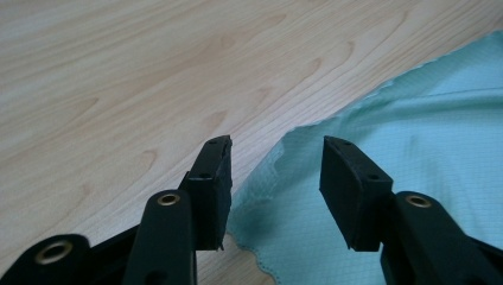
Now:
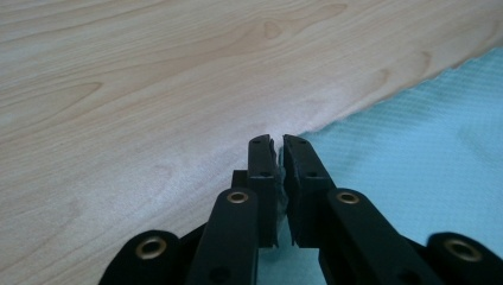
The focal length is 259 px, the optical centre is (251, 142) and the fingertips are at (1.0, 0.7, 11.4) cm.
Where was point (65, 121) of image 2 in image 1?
[73, 129]
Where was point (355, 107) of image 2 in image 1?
[295, 89]
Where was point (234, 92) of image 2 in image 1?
[200, 91]
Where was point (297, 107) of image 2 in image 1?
[249, 95]
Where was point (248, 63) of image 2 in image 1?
[210, 68]
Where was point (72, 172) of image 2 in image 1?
[82, 164]
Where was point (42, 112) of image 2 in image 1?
[54, 125]
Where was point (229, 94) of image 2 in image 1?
[197, 93]
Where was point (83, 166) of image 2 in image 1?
[89, 159]
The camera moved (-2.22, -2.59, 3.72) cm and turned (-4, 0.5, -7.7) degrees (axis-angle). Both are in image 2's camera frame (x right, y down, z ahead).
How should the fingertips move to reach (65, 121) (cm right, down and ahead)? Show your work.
Match in image 1: (73, 129)
Lens distortion: small
Corrected for the turn = (73, 129) rotated by (4, -0.5, 7.7) degrees = (73, 86)
Parallax in y = 86 − 121 = -35 px
Pixels from centre = 86 − 142 = -56 px
Depth = (focal length × move down − pixels from centre × move ahead) ÷ parallax = (259 × (-2.59) − (-56) × 3.72) ÷ (-35) = (-670.81 − (-208.32)) ÷ (-35) = -462.49 ÷ (-35) = 13.2 cm
Right of the camera = (x − centre x) × depth ÷ focal length = (65 − 251) × 13.2 ÷ 259 = -9.5 cm
Down from the camera = (y − centre y) × depth ÷ focal length = (121 − 142) × 13.2 ÷ 259 = -1.1 cm
Offset = (right, down, depth) − fingertips = (-9.5, -1.1, 13.2) − (1.0, 0.7, 11.4) = (-10.5, -1.8, 1.8) cm
Between the fingers? no
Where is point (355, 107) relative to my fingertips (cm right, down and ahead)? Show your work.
Match in image 1: (295, 89)
Lens distortion: small
Corrected for the turn = (295, 89) rotated by (4, -0.5, 7.7) degrees = (301, 76)
Parallax in x = 301 − 355 = -54 px
Pixels from centre = 301 − 251 = 50 px
Depth = (focal length × move right − pixels from centre × move ahead) ÷ parallax = (259 × (-2.22) − 50 × 3.72) ÷ (-54) = (-574.98 − 186) ÷ (-54) = -760.98 ÷ (-54) = 14.1 cm
Right of the camera = (x − centre x) × depth ÷ focal length = (355 − 251) × 14.1 ÷ 259 = 5.7 cm
Down from the camera = (y − centre y) × depth ÷ focal length = (107 − 142) × 14.1 ÷ 259 = -1.9 cm
Offset = (right, down, depth) − fingertips = (5.7, -1.9, 14.1) − (1.0, 0.7, 11.4) = (4.7, -2.6, 2.7) cm
Between the fingers? no
